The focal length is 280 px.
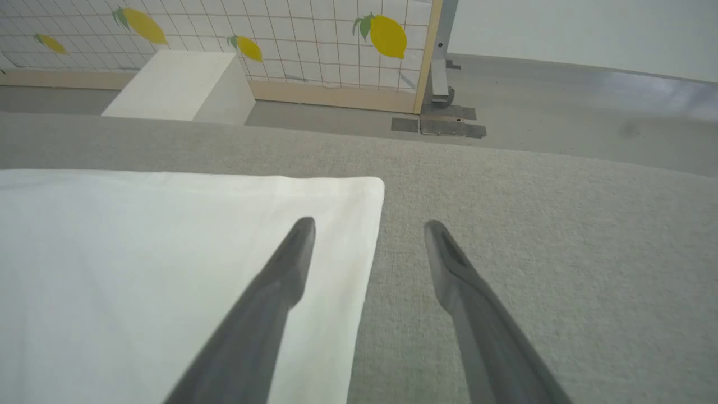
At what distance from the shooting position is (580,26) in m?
0.642

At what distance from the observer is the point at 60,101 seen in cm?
83.7

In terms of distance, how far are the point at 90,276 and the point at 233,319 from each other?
16.0cm

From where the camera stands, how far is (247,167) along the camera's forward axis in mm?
210

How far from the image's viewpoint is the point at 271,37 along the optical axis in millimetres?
625

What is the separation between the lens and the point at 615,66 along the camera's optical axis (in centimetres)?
70.8

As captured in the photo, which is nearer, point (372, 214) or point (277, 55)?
point (372, 214)

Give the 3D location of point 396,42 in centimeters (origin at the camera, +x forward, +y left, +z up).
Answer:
(59.3, -8.2, 34.5)

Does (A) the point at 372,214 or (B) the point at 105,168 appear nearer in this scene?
(A) the point at 372,214

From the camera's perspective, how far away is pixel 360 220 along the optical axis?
17.3 centimetres

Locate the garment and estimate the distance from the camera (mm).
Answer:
(169,253), 165 mm

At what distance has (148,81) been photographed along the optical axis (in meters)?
0.633

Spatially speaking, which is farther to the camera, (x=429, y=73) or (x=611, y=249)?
(x=429, y=73)

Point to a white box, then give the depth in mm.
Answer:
(179,85), 616 mm

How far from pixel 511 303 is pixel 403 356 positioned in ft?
0.222

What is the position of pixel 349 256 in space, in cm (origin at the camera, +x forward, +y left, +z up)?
(16.1, 0.5, -3.2)

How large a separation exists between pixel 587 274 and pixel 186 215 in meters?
0.254

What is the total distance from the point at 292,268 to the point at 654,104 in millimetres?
1131

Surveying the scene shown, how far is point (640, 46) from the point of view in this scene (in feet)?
2.142
